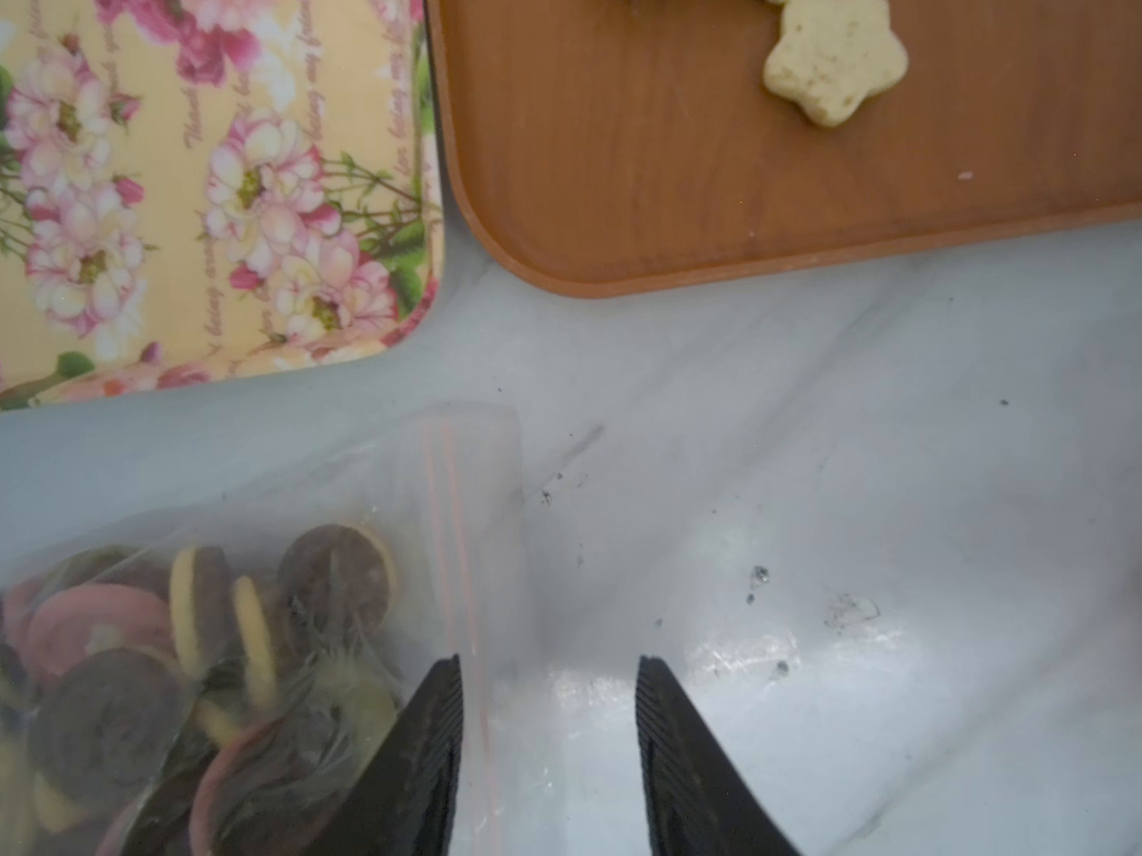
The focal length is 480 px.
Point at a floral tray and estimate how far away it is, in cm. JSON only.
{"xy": [156, 176], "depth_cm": 13.3}
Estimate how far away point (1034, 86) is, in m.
0.116
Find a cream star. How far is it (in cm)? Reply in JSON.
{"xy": [837, 60], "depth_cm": 11.3}
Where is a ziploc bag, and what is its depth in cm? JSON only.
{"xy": [166, 693], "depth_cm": 10.9}
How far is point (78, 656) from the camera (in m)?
0.111
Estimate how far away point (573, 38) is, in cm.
12.4
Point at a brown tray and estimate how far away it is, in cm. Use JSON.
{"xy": [637, 173], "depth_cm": 12.4}
